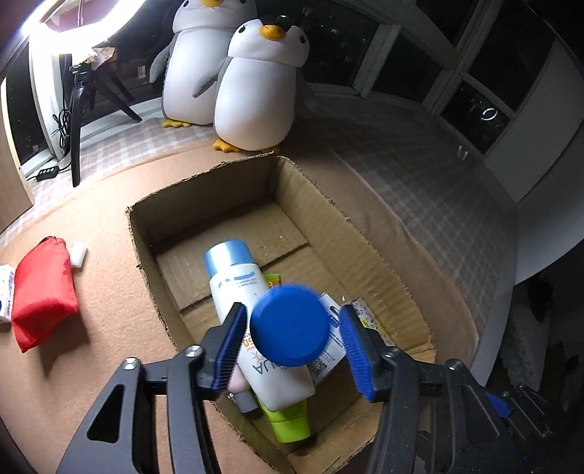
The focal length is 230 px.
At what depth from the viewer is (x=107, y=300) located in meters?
0.16

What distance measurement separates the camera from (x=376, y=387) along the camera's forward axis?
6.2cm

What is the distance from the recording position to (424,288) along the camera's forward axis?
26.5 centimetres

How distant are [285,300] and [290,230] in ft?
0.47

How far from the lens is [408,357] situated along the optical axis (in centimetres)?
7.1

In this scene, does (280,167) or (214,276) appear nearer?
(214,276)

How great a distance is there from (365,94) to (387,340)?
817 millimetres

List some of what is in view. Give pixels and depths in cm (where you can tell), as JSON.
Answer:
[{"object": "white packet", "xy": [6, 292]}, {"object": "open cardboard box", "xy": [299, 190], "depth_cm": 22.9}, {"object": "green tube", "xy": [288, 423], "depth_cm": 12.7}, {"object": "tripod", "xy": [77, 109]}, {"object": "red pouch", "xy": [42, 292]}, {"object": "light blue cap", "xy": [228, 256], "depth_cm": 18.2}]

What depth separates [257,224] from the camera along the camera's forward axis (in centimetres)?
24.5

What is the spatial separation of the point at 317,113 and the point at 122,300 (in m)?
0.52

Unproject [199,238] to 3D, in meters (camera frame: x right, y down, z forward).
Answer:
(-0.097, -0.010, 0.219)

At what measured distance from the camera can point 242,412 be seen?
135mm

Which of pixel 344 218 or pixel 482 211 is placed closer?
pixel 344 218

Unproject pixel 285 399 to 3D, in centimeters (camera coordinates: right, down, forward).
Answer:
(-0.5, 10.0, 12.4)

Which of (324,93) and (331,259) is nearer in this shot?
(331,259)

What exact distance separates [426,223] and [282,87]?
1.047 feet

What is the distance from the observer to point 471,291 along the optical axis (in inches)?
11.72

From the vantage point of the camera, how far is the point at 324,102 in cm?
52.4
